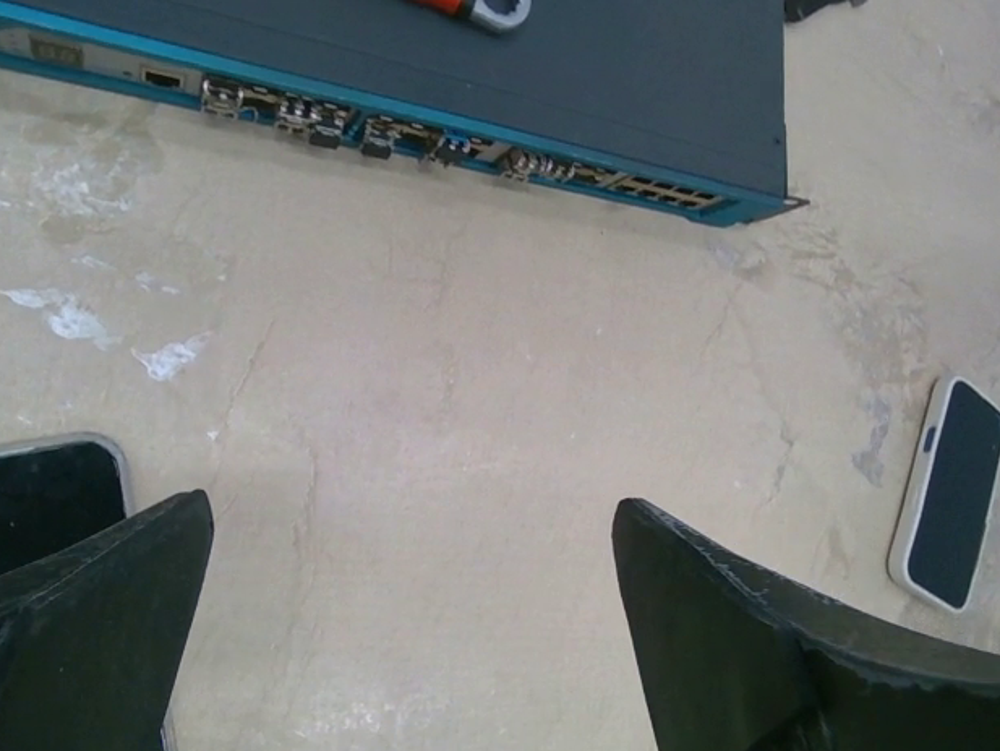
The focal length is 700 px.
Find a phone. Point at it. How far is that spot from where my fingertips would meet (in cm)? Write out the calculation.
Where the fingertips would meet: pixel (409, 510), depth: about 14.8 cm
Phone: pixel (948, 498), depth: about 46.1 cm
Forward = object depth - fingertip depth = 46.1 - 14.8 = 31.3 cm
Right of the fingertips: about 34.4 cm
Down from the fingertips: about 4.5 cm
Distance = sqrt(forward^2 + right^2 + down^2) = sqrt(31.3^2 + 34.4^2 + 4.5^2) = 46.7 cm
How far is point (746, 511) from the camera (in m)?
0.402
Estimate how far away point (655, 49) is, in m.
0.336
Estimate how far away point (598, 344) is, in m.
0.365
